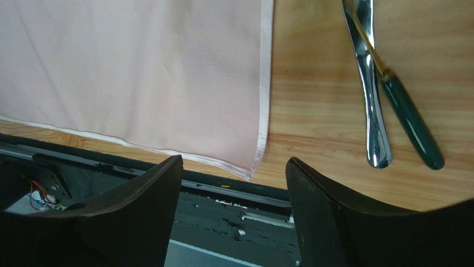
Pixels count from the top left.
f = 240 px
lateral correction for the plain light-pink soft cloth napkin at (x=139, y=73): left
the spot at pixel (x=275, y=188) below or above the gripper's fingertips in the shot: below
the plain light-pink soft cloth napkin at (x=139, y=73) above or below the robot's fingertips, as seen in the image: above
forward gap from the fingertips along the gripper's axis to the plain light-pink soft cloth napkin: 10.5cm
